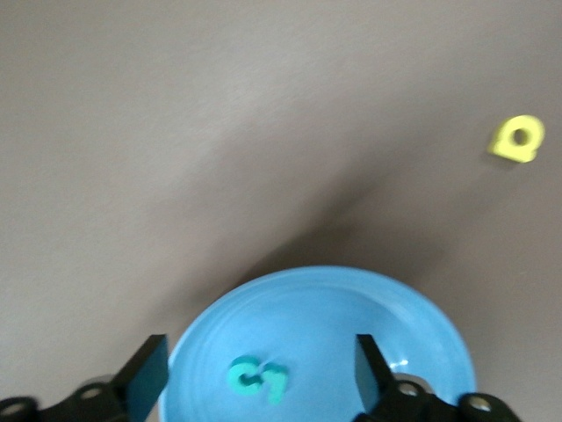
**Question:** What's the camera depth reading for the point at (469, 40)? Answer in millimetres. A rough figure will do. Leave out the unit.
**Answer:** 195

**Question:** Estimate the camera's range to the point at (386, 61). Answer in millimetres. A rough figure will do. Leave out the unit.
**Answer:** 197

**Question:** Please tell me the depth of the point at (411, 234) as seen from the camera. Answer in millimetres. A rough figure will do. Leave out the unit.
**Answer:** 217

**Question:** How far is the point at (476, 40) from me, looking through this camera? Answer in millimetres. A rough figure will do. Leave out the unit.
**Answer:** 196

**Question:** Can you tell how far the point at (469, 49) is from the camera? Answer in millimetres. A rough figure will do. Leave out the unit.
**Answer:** 196

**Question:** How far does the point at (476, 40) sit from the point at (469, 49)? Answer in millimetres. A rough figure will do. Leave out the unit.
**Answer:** 6

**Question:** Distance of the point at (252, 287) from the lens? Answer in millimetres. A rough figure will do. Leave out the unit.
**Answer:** 197

